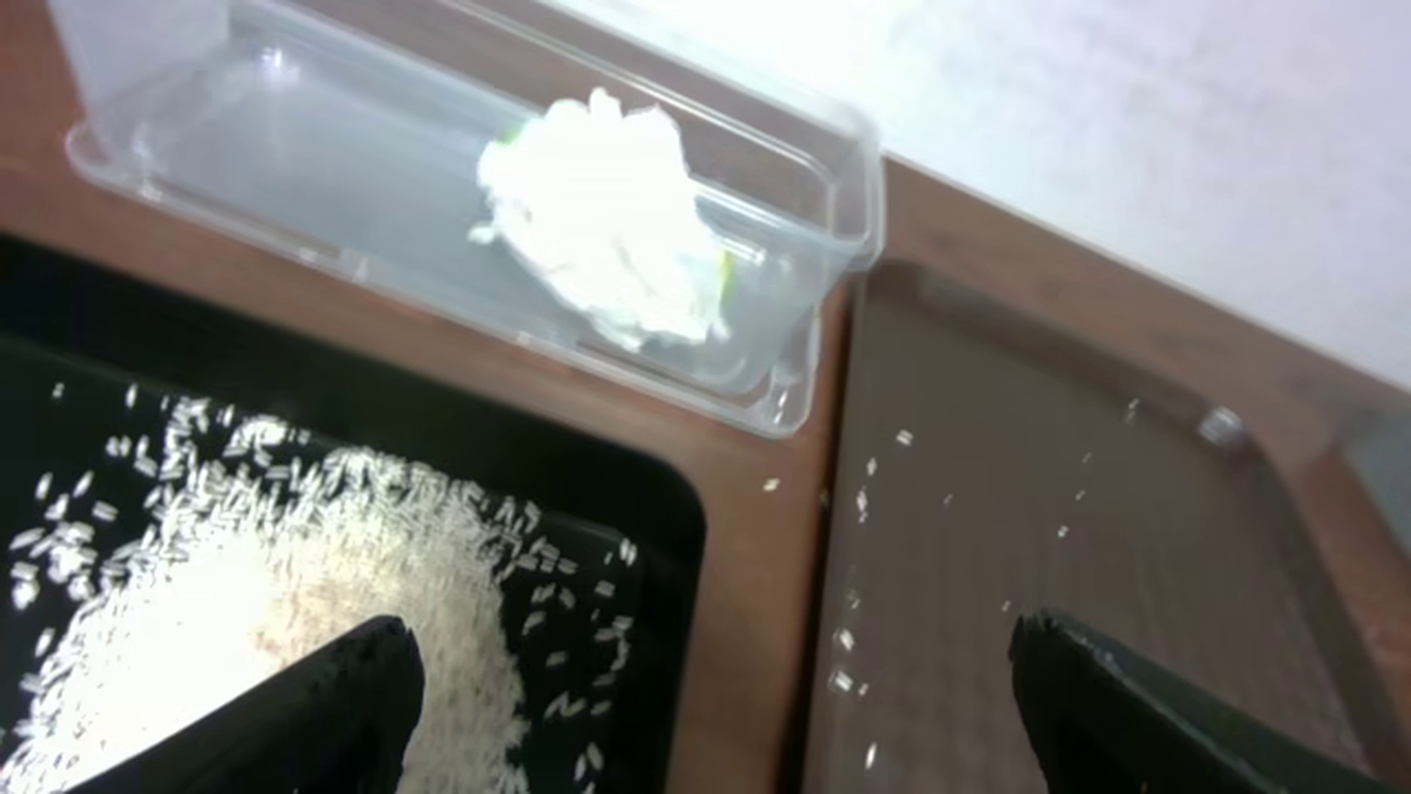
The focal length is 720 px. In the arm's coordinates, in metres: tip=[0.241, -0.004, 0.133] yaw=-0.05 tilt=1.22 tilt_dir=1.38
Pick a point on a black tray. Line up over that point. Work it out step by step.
Black tray: at (100, 331)
Going straight down, the gripper lands: below the image
Error right in the image ~ -0.162 m
Error up in the image ~ 0.131 m
Image right, in the arm's axes = (cos(yaw), sin(yaw)) = (cos(-0.05), sin(-0.05)) = (0.999, -0.050)
Image up, in the arm's axes = (-sin(yaw), cos(yaw)) = (0.050, 0.999)
Move = error right * image right + error up * image up = -0.162 * (0.999, -0.050) + 0.131 * (0.050, 0.999) = (-0.155, 0.139) m
Target = tip + move = (0.241, -0.004) + (-0.155, 0.139) = (0.086, 0.135) m
Distance to move = sqrt((-0.155)**2 + 0.139**2) = 0.208 m
Already lined up (within 0.02 m)? 0.208 >= 0.02, so no
